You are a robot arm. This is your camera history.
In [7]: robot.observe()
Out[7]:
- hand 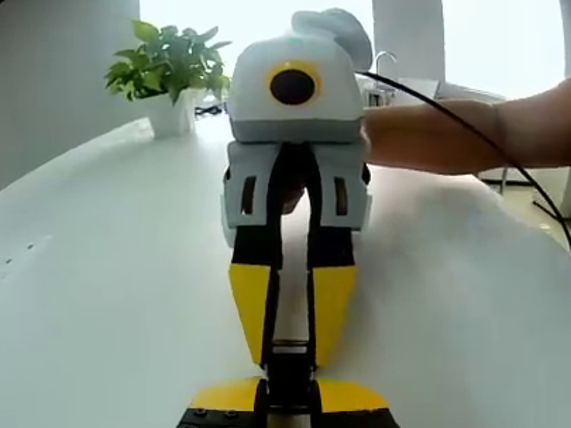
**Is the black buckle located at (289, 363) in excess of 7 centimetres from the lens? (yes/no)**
yes

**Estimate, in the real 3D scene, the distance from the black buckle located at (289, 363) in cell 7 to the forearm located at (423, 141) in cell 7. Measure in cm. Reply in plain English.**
A string stretched from the black buckle located at (289, 363) in cell 7 to the forearm located at (423, 141) in cell 7 would measure 26.0 centimetres.

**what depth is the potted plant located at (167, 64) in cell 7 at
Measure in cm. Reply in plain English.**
From the lens, the potted plant located at (167, 64) in cell 7 is about 65.8 centimetres away.

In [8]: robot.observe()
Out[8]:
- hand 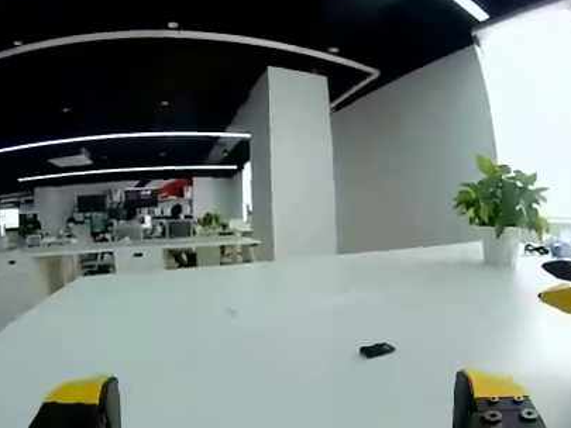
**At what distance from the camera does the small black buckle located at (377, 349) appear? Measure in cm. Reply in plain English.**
Relative to the camera, the small black buckle located at (377, 349) sits at a depth of 31.2 centimetres.

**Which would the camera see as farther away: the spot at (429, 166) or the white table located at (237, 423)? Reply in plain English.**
Between the spot at (429, 166) and the white table located at (237, 423), the one lying at greater depth is the spot at (429, 166).

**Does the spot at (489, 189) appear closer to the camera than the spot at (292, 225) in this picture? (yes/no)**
yes

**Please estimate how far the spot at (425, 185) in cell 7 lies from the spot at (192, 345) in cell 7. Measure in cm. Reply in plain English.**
The distance from the spot at (425, 185) in cell 7 to the spot at (192, 345) in cell 7 is 32.5 centimetres.

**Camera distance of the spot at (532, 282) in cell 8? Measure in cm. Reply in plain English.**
The spot at (532, 282) in cell 8 lies at roughly 52.9 centimetres from the camera.

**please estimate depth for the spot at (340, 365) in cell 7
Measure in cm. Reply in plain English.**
Looking through the camera, the spot at (340, 365) in cell 7 is about 13.7 centimetres away.

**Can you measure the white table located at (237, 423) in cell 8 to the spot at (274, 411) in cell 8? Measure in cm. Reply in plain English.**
The distance separating the white table located at (237, 423) in cell 8 and the spot at (274, 411) in cell 8 is roughly 3.4 centimetres.

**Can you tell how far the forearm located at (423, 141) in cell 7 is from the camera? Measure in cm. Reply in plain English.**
Measured from the camera, the forearm located at (423, 141) in cell 7 is 28.4 centimetres away.

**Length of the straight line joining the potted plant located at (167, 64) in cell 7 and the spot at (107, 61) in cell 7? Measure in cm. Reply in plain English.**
Straight-line distance, the potted plant located at (167, 64) in cell 7 to the spot at (107, 61) in cell 7: 165.4 centimetres.

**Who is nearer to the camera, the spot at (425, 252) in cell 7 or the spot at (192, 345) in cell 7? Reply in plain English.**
Of the spot at (425, 252) in cell 7 and the spot at (192, 345) in cell 7, the lower depth value goes to the spot at (192, 345) in cell 7.

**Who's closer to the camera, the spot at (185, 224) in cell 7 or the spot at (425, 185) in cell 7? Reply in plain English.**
Of the spot at (185, 224) in cell 7 and the spot at (425, 185) in cell 7, the one in front from the camera's view is the spot at (185, 224) in cell 7.

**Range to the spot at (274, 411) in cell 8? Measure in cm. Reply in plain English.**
The spot at (274, 411) in cell 8 sits 20.9 centimetres from the camera.

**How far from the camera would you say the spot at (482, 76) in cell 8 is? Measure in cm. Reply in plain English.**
The spot at (482, 76) in cell 8 appears at a camera distance of 191.4 centimetres.

